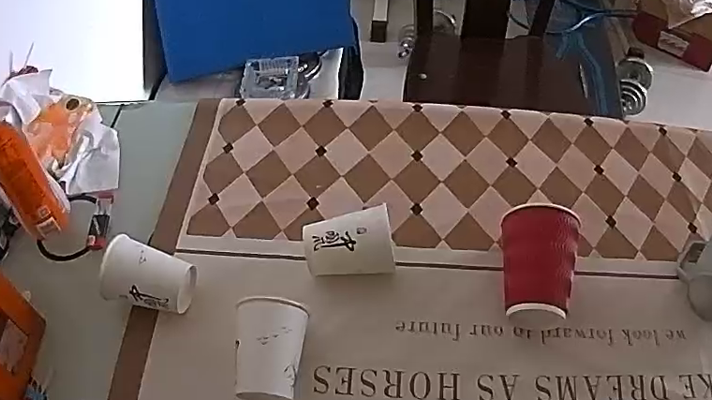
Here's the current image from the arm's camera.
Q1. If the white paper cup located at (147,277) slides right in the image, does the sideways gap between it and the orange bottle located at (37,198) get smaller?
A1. no

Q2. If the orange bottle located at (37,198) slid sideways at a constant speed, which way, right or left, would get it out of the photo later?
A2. right

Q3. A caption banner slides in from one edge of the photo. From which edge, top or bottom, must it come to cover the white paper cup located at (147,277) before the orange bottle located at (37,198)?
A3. bottom

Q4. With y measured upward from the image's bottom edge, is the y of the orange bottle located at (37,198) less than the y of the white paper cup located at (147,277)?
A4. no

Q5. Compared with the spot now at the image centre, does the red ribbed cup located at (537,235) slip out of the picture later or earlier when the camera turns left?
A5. earlier

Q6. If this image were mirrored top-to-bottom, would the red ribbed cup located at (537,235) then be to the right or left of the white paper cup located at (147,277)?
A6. right

